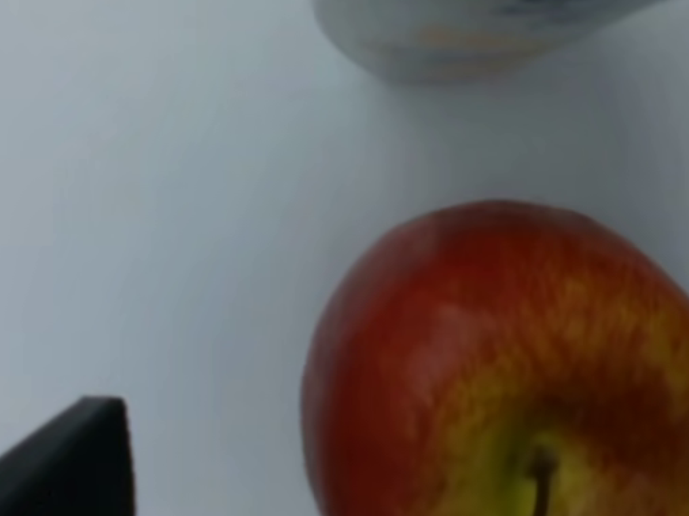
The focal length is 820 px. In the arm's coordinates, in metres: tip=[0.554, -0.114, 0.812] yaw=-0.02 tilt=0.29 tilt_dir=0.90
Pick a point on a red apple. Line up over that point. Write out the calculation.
Red apple: at (508, 375)
Going straight down, the gripper lands at: (424, 423)
Gap right in the picture ~ 0.014 m
Gap up in the picture ~ 0.006 m
Picture right, in the arm's axes = (cos(yaw), sin(yaw)) = (cos(-0.02), sin(-0.02)) = (1.000, -0.020)
Picture up, in the arm's axes = (-sin(yaw), cos(yaw)) = (0.020, 1.000)
Move = gap right * picture right + gap up * picture up = 0.014 * (1.000, -0.020) + 0.006 * (0.020, 1.000) = (0.014, 0.006) m
New position = tip + move = (0.554, -0.114) + (0.014, 0.006) = (0.568, -0.108) m
Length of the move = sqrt(0.014**2 + 0.006**2) = 0.015 m
Lined up before the move (within 0.02 m)? 0.015 < 0.02, so yes
